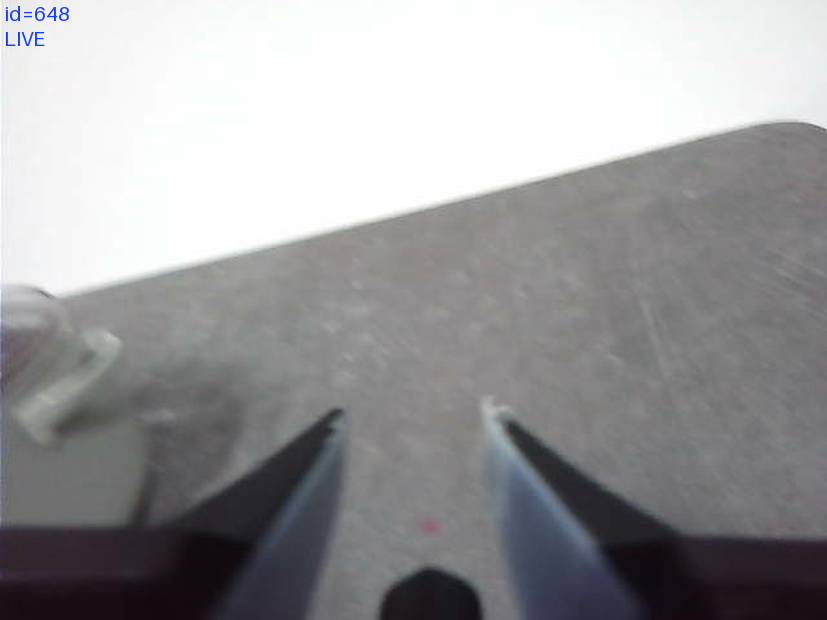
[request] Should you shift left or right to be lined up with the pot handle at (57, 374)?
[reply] Left.
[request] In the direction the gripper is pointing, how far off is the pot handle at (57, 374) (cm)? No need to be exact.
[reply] 17 cm.
